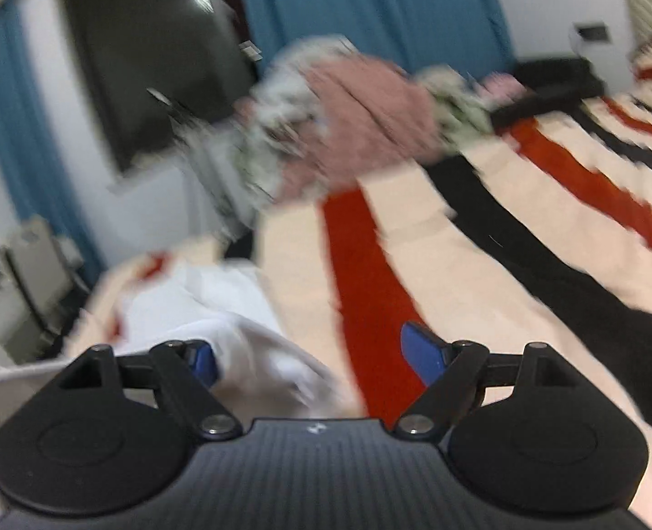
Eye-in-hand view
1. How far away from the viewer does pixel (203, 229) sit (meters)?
~1.6 m
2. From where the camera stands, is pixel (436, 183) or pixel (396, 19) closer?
Pixel (436, 183)
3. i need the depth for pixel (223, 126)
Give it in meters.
~1.6 m
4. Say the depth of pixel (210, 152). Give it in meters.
~1.5 m
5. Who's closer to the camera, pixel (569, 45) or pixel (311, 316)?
Pixel (311, 316)
